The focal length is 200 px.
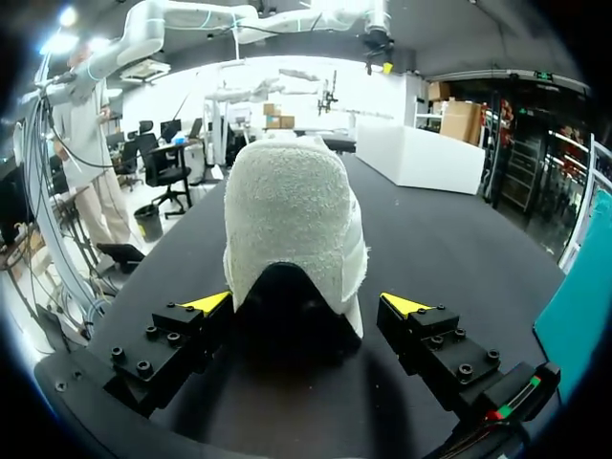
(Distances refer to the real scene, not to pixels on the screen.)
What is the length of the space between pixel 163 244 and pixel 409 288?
273 mm

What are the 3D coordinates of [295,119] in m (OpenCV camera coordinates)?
(-0.247, -2.281, 3.903)

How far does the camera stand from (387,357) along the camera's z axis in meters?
0.104

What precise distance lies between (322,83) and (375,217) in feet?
5.310

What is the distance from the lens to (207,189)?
1.732m

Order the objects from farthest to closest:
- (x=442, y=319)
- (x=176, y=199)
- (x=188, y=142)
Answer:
1. (x=176, y=199)
2. (x=188, y=142)
3. (x=442, y=319)

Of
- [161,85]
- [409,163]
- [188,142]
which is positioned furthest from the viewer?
[161,85]

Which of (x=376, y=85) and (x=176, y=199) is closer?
(x=176, y=199)

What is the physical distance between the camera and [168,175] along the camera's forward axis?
176.6cm

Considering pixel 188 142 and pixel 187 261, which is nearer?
pixel 187 261

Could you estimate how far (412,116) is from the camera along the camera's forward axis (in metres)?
3.973

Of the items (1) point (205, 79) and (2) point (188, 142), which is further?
(1) point (205, 79)

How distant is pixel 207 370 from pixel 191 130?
2.428m

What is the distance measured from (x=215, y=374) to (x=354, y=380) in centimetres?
8.3

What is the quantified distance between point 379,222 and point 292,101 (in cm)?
436.4

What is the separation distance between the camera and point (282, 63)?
3.467 metres

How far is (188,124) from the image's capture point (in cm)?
378.4

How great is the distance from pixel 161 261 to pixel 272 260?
0.554ft

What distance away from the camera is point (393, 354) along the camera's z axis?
0.346ft

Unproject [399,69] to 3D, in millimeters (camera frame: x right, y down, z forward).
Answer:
(2221, -3794, 3435)

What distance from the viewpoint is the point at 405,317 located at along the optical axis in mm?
75

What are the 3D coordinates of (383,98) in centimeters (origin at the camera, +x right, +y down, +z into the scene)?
(180.8, -302.7, 385.8)

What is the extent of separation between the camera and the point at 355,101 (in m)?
3.947
